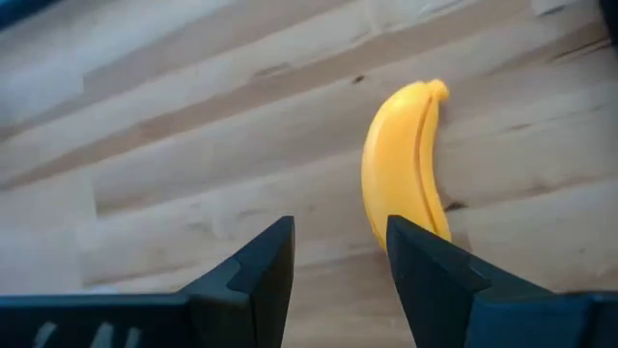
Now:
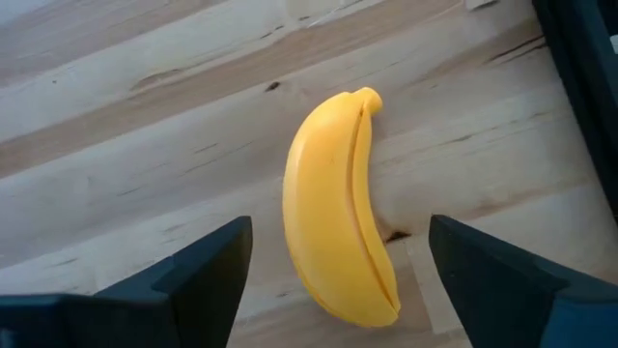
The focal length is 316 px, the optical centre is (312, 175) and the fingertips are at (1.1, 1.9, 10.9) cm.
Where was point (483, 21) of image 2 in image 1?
[549, 24]
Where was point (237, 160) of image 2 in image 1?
[326, 135]
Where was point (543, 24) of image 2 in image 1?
[609, 27]
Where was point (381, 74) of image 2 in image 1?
[451, 69]
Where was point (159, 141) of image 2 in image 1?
[267, 119]
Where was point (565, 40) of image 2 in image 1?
out of view
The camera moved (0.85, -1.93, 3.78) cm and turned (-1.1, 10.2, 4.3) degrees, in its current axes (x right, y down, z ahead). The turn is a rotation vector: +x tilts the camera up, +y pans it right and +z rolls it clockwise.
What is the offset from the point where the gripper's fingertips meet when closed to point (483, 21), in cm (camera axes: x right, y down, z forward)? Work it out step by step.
In image 1: (549, 24)
Lens distortion: small
Without the rotation = (549, 24) rotated by (1.1, -10.2, -4.3) degrees = (462, 19)
Shift in x = 462 - 483 = -21 px
Pixels from centre = 462 - 312 = 150 px
Depth = (focal length * move right - pixels from centre * move ahead) / shift = (316 * 0.85 - 150 * 3.78) / (-21) = (268.6 - 567) / (-21) = -298.4 / (-21) = 14.2 cm
Right of the camera = (x - centre x) * depth / focal length = (483 - 312) * 14.2 / 316 = 7.7 cm
Down from the camera = (y - centre y) * depth / focal length = (21 - 175) * 14.2 / 316 = -6.9 cm
Offset = (right, down, depth) - fingertips = (7.7, -6.9, 14.2) - (1.1, 1.9, 10.9) = (6.6, -8.8, 3.3) cm
Would closing now pinch that exact spot? no
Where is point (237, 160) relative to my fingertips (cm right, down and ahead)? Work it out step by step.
In image 1: (326, 135)
Lens distortion: small
Without the rotation = (326, 135) rotated by (1.1, -10.2, -4.3) degrees = (266, 130)
Shift in y = 130 - 160 = -30 px
Pixels from centre = 130 - 175 = -45 px
Depth = (focal length * move down - pixels from centre * move ahead) / shift = (316 * (-1.93) - (-45) * 3.78) / (-30) = (-609.88 - (-170.1)) / (-30) = -439.78 / (-30) = 14.7 cm
Right of the camera = (x - centre x) * depth / focal length = (237 - 312) * 14.7 / 316 = -3.5 cm
Down from the camera = (y - centre y) * depth / focal length = (160 - 175) * 14.7 / 316 = -0.7 cm
Offset = (right, down, depth) - fingertips = (-3.5, -0.7, 14.7) - (1.1, 1.9, 10.9) = (-4.6, -2.6, 3.8) cm
Would closing now pinch that exact spot? no
